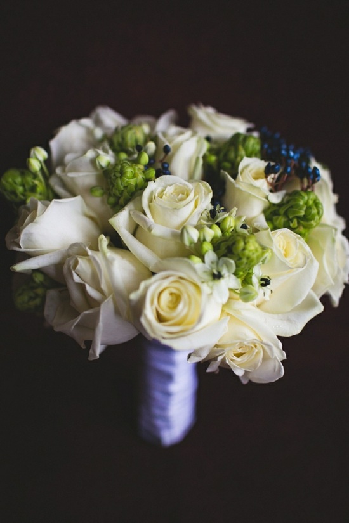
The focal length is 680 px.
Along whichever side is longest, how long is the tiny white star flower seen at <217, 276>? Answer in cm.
3.4 centimeters
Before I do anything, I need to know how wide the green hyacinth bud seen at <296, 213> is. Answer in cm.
4.3 centimeters
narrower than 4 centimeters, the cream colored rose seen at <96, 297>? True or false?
false
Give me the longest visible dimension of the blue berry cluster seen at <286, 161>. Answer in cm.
5.9 centimeters
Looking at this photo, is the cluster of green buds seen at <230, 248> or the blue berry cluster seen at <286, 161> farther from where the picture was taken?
the blue berry cluster
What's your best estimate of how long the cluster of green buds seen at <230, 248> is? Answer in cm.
6.8 centimeters
